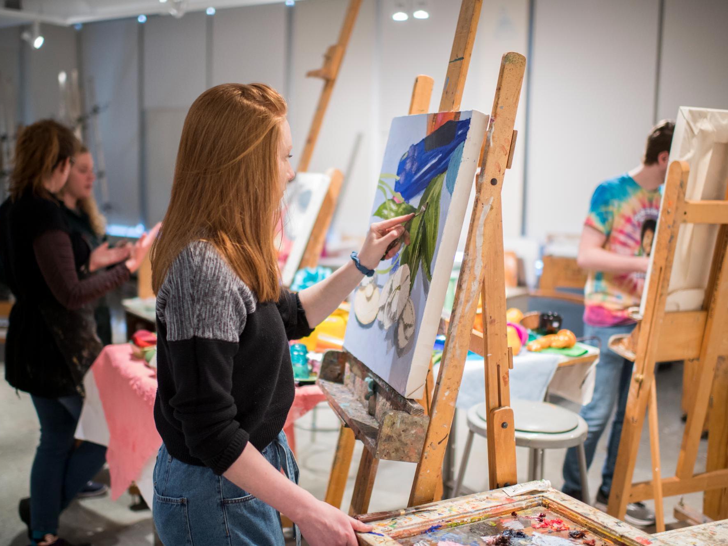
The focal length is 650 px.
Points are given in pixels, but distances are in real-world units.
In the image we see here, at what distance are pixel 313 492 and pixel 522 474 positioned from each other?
101 centimetres

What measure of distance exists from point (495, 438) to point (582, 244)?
1423 mm

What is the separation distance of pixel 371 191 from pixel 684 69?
2.32m

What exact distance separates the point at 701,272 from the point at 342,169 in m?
3.61

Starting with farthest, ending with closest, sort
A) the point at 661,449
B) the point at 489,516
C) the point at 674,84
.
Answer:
1. the point at 674,84
2. the point at 661,449
3. the point at 489,516

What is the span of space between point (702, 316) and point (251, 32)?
501 centimetres

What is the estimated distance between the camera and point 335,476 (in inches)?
70.4

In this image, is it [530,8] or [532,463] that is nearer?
[532,463]

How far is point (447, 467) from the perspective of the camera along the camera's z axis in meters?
2.71

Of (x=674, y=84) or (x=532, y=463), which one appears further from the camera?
(x=674, y=84)

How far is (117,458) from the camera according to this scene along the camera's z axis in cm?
214

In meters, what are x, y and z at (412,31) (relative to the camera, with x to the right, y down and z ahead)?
(0.36, -1.80, 4.88)

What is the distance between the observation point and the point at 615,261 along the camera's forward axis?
2.46 meters

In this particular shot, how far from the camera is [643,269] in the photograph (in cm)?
240

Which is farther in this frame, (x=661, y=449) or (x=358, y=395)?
(x=661, y=449)

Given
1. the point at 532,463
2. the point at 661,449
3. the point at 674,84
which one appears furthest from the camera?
the point at 674,84

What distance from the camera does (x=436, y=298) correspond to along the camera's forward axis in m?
1.28

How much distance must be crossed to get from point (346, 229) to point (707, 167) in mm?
3634

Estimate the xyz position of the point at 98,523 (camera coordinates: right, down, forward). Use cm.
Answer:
(-104, 98, 254)

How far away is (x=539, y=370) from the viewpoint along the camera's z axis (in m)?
2.28

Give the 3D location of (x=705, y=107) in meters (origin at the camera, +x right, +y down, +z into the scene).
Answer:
(2.17, -1.06, 4.20)

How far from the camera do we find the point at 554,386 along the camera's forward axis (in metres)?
2.44

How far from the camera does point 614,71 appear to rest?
439 centimetres
